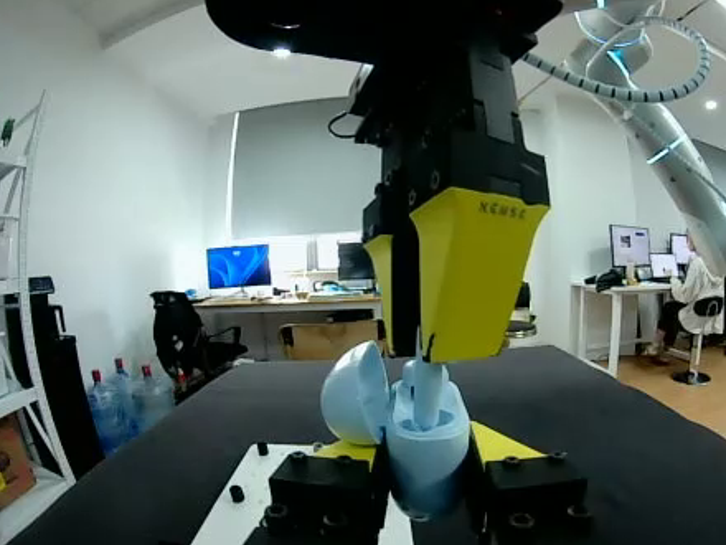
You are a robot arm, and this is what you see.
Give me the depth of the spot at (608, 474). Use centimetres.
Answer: Estimated at 20.4 cm.
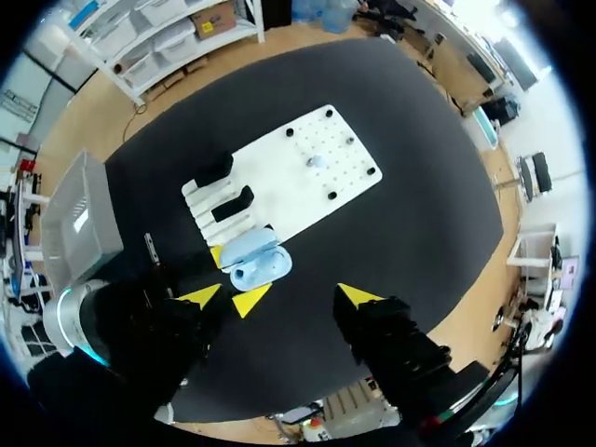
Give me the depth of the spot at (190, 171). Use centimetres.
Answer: Estimated at 29.7 cm.
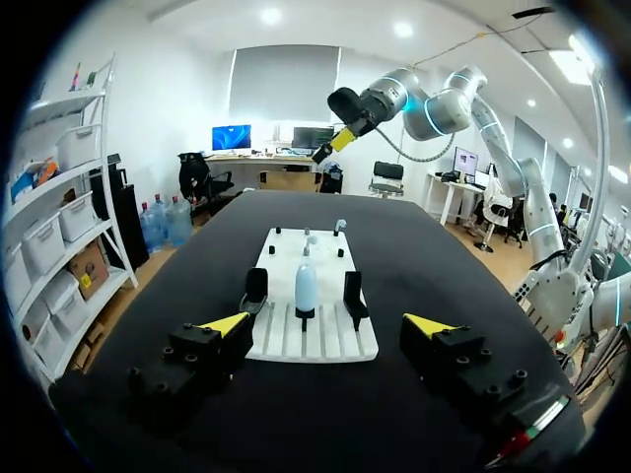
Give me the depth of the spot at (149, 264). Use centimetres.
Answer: Estimated at 132.3 cm.
